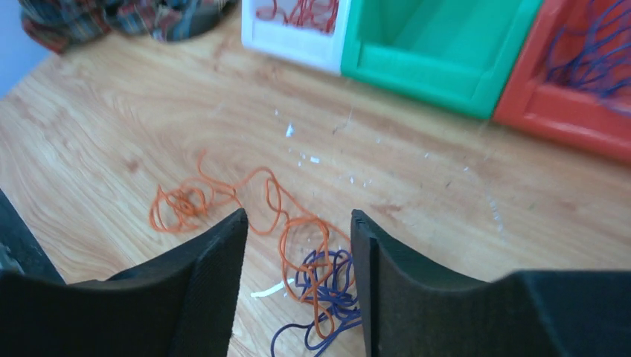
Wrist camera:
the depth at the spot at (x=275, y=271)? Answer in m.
Seen from the camera, the spot at (x=275, y=271) lies at a depth of 0.235 m.

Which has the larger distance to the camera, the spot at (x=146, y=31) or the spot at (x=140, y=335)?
Of the spot at (x=146, y=31) and the spot at (x=140, y=335), the one farther from the camera is the spot at (x=146, y=31).

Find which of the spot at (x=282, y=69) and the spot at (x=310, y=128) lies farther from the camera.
Comparing the spot at (x=310, y=128) and the spot at (x=282, y=69), the more distant object is the spot at (x=282, y=69).

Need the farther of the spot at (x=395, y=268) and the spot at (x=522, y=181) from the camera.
Between the spot at (x=522, y=181) and the spot at (x=395, y=268), the one that lies farther from the camera is the spot at (x=522, y=181).

